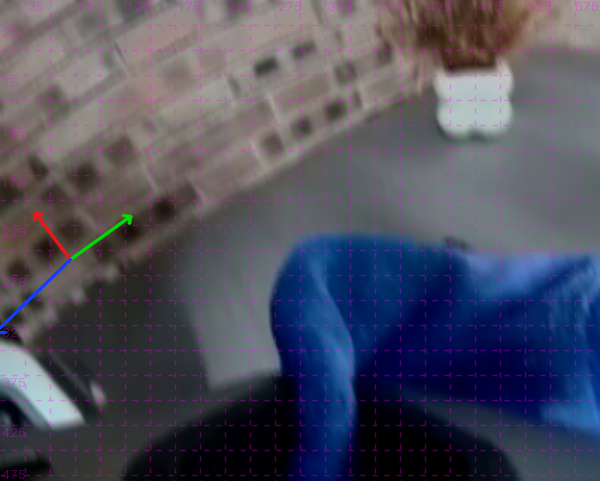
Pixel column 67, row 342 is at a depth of 33.4 cm.
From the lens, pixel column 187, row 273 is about 34.4 cm away.
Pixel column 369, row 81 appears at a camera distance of 54.4 cm.
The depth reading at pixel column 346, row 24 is 46.0 cm.
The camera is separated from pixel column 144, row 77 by 38.0 cm.
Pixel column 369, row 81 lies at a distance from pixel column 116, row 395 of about 64.5 cm.
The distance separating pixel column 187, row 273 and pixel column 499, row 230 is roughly 33.4 cm.
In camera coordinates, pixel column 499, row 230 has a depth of 22.9 cm.
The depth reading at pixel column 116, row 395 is 25.1 cm.
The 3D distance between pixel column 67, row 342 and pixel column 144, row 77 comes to 38.6 cm.
